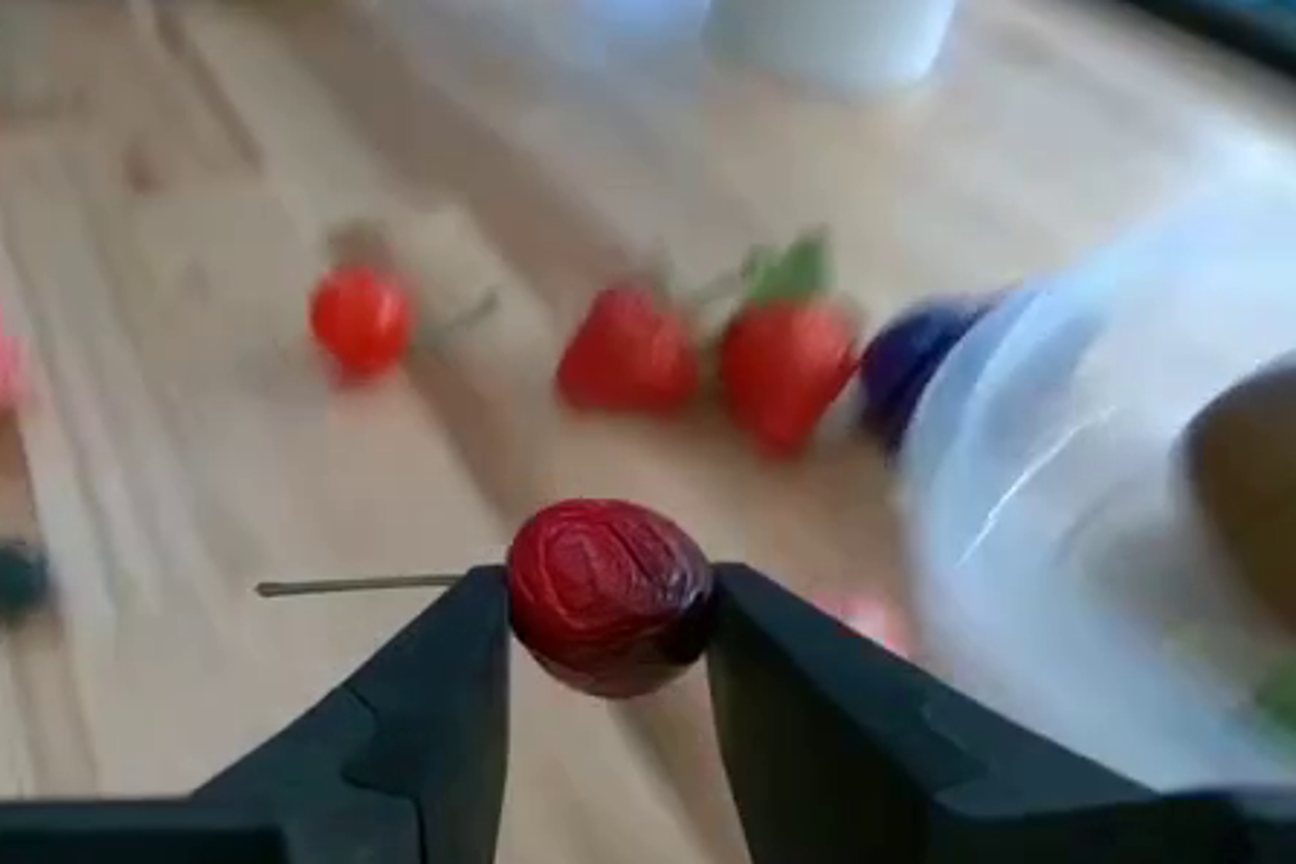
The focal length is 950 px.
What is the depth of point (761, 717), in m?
0.084
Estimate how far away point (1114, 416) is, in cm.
24.3
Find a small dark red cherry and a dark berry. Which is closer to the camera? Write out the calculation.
Small dark red cherry: pixel (607, 592), depth ~ 9.7 cm
Dark berry: pixel (13, 584), depth ~ 17.8 cm
Compare the depths: 9.7 < 17.8
Closer: small dark red cherry
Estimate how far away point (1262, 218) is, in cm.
31.9
